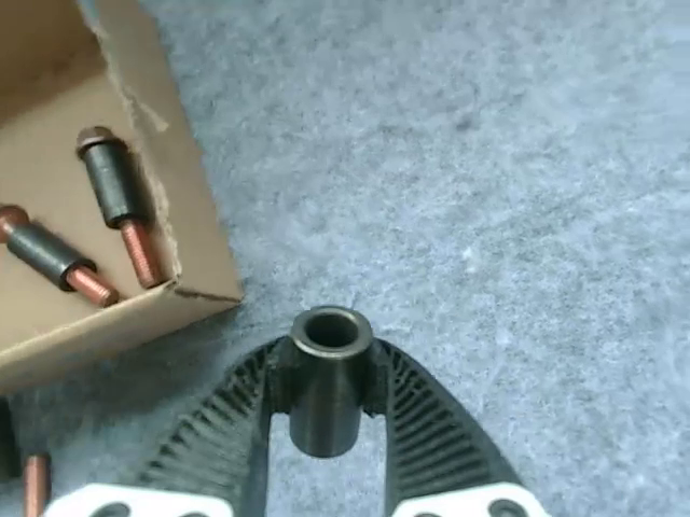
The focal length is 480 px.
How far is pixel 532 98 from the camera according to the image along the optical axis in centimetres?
18.6

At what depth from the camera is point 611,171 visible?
175mm

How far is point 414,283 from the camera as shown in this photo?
186 millimetres

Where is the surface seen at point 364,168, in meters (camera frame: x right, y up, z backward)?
(0.003, 0.037, -0.197)

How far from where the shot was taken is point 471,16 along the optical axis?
0.642ft

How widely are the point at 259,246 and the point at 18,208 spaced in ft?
0.377

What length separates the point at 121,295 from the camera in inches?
8.39

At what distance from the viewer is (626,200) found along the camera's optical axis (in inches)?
6.80

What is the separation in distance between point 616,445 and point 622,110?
118mm

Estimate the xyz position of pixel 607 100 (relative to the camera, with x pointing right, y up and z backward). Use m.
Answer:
(0.092, 0.058, -0.179)

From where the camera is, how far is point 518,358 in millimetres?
174

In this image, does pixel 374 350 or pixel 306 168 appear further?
pixel 306 168

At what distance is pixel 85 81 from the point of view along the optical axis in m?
0.235

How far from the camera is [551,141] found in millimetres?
182

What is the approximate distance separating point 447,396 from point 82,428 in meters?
0.181

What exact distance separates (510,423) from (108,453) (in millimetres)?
164

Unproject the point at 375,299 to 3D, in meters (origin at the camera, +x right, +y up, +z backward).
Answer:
(0.007, -0.016, -0.189)

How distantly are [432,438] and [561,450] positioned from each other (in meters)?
0.101

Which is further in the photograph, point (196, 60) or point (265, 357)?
point (196, 60)

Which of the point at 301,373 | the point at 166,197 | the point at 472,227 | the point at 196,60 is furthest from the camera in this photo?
the point at 196,60

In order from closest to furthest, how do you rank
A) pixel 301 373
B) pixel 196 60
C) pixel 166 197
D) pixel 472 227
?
pixel 301 373, pixel 166 197, pixel 472 227, pixel 196 60

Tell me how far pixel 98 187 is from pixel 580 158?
0.628ft

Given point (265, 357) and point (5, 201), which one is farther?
point (5, 201)
